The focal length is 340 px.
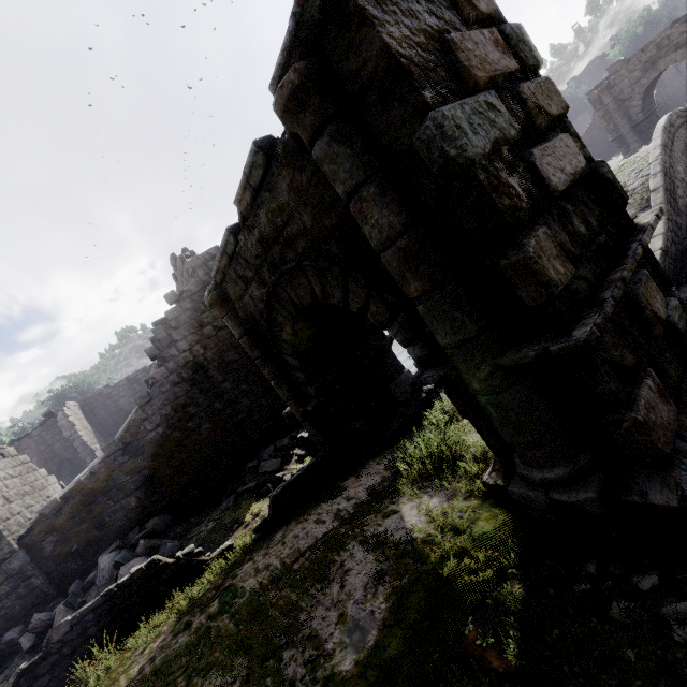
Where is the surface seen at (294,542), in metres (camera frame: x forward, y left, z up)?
(5.94, 0.84, -3.44)

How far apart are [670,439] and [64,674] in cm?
927

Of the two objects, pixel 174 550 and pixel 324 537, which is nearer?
pixel 324 537

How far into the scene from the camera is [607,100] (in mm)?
24156

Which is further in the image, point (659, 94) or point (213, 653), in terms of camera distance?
point (659, 94)

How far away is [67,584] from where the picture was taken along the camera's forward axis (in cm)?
976

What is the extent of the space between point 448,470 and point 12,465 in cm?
1610

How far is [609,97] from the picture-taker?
2400 cm

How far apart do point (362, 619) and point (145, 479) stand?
9.88 meters

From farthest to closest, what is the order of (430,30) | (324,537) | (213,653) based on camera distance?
1. (324,537)
2. (213,653)
3. (430,30)

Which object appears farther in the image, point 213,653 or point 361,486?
point 361,486

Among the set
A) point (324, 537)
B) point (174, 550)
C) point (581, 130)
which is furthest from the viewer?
point (581, 130)

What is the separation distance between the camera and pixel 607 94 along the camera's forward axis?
24016mm

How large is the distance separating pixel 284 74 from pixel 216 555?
795 cm

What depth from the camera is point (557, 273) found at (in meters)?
3.05

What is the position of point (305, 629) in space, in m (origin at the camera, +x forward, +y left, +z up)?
(3.96, 0.44, -3.30)

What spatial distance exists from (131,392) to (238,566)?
1062 inches

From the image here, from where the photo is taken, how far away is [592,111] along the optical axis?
4269cm

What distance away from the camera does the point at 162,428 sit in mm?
11469

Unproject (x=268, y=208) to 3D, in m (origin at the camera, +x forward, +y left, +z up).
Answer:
(5.07, 1.10, 1.99)

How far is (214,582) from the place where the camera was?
6023 mm

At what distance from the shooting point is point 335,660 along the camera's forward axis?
11.3 ft

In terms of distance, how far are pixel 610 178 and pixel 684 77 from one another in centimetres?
6251
